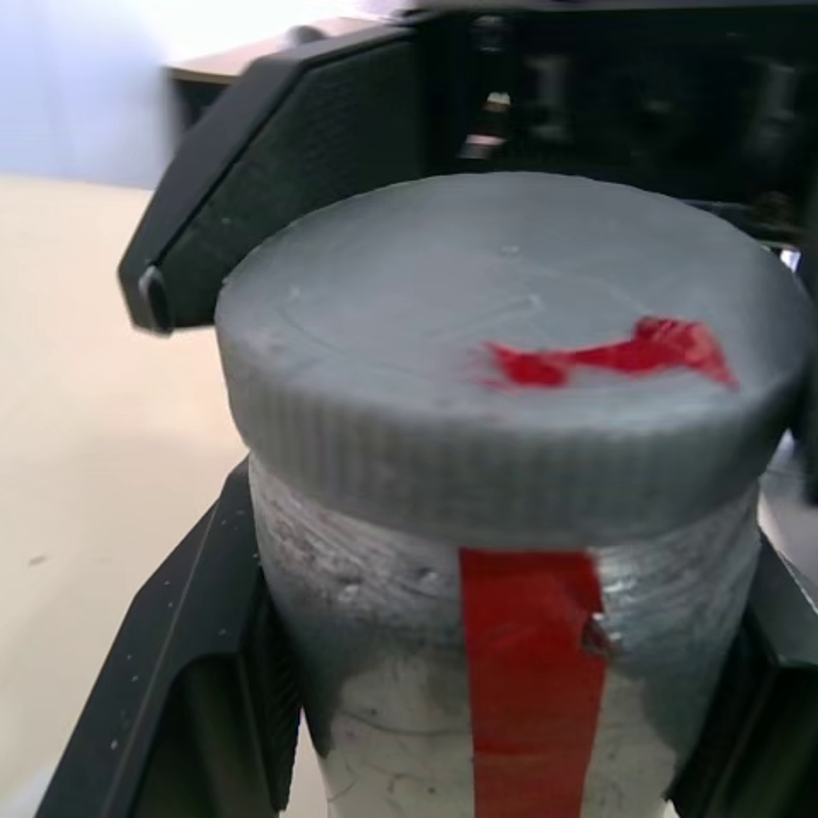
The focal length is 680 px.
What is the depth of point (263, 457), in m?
0.057
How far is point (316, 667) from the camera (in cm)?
6.4
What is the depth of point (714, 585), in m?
0.057
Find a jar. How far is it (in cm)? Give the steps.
Pixel: (515, 684)
Endpoints: (253, 495), (755, 495)
Span in pixels = 755 - 253 = 502 px
Actual span ≈ 4.4 cm
Distance = focal length × actual span / span in pixels = 680 × 4.4 / 502 = 6.0 cm
